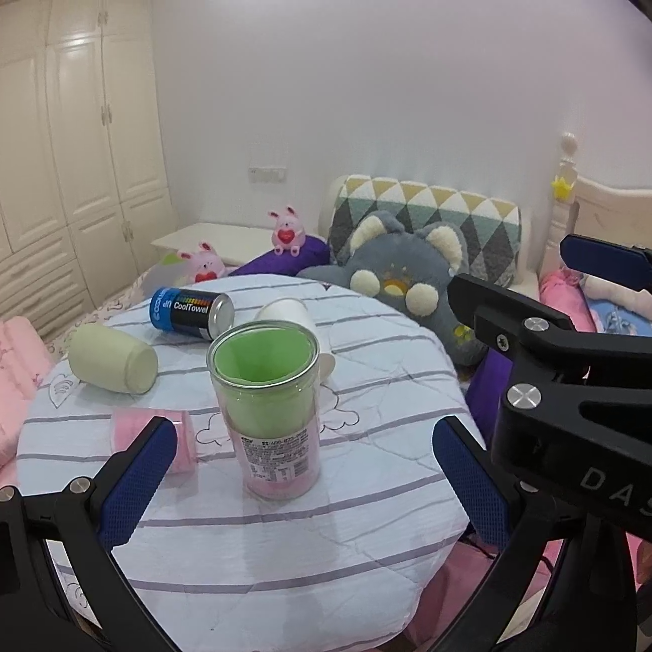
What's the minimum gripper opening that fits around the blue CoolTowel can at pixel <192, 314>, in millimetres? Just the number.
60
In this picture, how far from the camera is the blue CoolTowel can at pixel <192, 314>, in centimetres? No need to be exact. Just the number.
38
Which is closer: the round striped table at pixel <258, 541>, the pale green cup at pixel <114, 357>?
round striped table
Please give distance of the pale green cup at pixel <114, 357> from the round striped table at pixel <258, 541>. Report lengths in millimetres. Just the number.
242
